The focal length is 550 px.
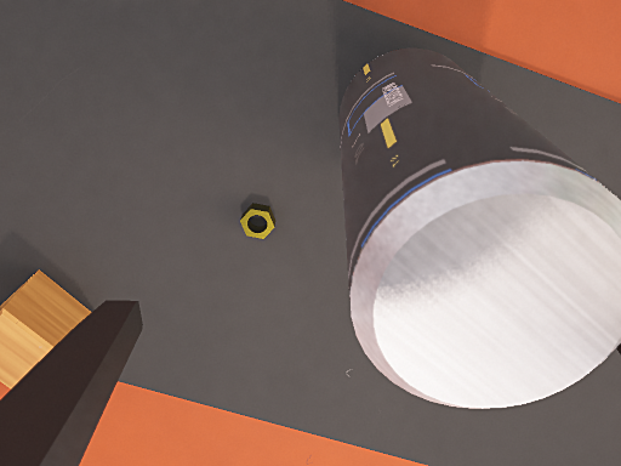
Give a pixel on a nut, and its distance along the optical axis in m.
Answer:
(254,228), 0.237 m

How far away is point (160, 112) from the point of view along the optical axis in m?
0.219

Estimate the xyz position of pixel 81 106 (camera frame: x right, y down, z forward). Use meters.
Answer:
(-0.091, -0.050, 0.219)

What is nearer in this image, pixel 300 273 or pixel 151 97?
pixel 151 97

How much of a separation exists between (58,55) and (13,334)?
0.376 ft

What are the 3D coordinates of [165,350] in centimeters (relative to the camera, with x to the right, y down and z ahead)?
(-7.2, 5.8, 27.2)

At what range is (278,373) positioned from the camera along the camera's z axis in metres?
0.276

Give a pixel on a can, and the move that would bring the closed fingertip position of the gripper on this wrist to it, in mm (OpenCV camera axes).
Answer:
(471, 239), offset (13, -17, -28)

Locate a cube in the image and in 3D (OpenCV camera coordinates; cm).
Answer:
(34, 324), at (-11.6, 3.9, 23.1)

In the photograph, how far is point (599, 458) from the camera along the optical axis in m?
0.296

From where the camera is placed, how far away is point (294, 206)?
0.772 ft

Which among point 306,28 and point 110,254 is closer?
point 306,28

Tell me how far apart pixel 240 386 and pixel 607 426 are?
7.54 inches

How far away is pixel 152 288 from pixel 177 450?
10.9 centimetres

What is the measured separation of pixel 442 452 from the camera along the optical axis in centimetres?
29.8

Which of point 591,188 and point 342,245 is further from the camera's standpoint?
point 342,245

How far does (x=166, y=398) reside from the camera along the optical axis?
290mm

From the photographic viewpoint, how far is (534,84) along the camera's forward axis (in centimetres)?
21.0

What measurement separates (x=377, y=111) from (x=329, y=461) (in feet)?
0.748

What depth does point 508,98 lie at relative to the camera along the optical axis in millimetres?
212
